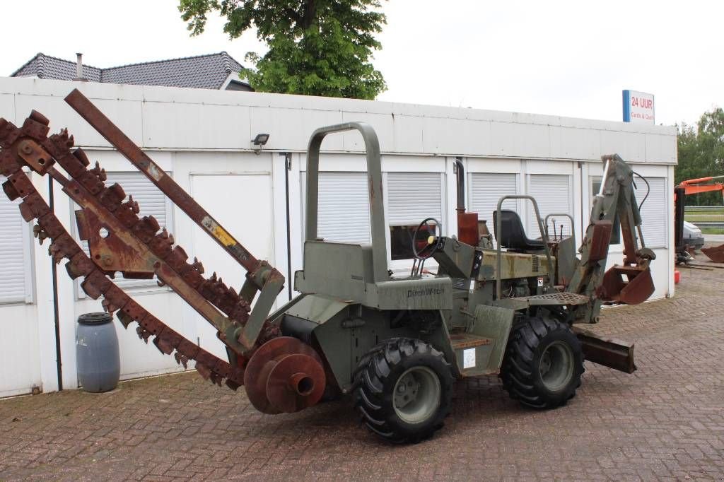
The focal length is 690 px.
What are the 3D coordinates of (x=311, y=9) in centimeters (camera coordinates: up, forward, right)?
(780, 2322, -170)

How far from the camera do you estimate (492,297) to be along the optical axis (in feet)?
23.1

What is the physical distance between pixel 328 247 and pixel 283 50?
17036 millimetres

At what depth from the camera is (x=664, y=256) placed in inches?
541

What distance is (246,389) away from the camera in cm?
543

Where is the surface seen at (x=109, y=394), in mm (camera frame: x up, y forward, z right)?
(-1691, 7613, -2793)

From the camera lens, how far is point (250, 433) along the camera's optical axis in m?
6.16

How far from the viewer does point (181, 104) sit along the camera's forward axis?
8.35m

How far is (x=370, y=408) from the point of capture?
18.0ft

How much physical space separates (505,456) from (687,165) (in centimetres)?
7281

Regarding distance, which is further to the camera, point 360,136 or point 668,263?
point 668,263

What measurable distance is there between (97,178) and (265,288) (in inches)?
58.5

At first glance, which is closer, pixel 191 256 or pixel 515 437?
pixel 515 437

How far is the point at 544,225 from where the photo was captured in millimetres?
7668

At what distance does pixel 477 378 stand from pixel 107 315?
4.26 metres

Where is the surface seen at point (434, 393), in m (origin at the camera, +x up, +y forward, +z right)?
(-1.28, 5.79, 0.61)

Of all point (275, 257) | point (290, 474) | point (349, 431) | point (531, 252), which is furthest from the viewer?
point (275, 257)

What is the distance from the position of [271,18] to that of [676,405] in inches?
796

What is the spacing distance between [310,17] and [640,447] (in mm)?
20370

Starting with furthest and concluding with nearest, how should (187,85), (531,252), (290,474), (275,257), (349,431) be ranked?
1. (187,85)
2. (275,257)
3. (531,252)
4. (349,431)
5. (290,474)

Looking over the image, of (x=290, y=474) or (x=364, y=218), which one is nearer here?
(x=290, y=474)

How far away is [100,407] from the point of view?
23.4 ft

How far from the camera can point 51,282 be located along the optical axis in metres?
7.83
